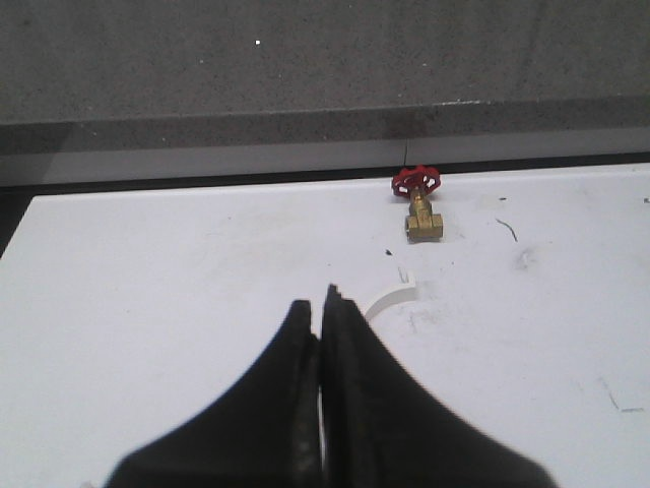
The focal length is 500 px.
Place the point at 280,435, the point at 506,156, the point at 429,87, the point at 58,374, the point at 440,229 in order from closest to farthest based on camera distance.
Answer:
the point at 280,435
the point at 58,374
the point at 440,229
the point at 429,87
the point at 506,156

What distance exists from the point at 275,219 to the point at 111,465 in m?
0.264

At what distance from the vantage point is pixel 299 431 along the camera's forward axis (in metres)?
0.070

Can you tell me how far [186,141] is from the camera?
529 mm

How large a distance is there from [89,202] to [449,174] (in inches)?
15.88

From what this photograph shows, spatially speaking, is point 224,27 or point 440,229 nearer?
point 440,229

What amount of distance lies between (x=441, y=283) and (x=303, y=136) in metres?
0.208

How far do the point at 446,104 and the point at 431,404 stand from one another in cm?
45.9

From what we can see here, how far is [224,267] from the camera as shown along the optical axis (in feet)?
1.587

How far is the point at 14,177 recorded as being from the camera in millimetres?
560

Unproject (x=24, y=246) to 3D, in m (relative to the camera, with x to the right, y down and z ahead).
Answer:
(-0.307, 0.026, 0.512)

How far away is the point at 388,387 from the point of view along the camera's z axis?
0.081 meters

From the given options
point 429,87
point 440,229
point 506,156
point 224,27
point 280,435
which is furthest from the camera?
point 224,27

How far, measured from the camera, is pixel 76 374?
0.410 meters

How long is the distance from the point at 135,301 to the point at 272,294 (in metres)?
0.126

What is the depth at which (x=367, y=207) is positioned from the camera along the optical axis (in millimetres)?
534

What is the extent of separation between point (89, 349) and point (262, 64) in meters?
0.345

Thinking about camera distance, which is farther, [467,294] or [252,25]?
[252,25]

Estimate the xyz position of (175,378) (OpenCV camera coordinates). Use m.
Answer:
(-0.122, 0.127, 0.405)

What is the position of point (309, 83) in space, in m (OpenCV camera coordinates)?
(-0.018, -0.148, 0.537)

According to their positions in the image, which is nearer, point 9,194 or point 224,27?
point 9,194

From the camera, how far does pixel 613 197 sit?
530mm

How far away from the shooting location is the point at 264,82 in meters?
0.540
